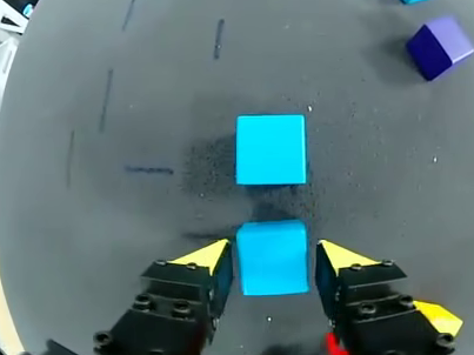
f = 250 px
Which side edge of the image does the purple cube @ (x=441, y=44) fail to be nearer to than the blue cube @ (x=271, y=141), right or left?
left
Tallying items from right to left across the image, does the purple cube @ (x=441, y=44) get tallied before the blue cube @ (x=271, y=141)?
yes
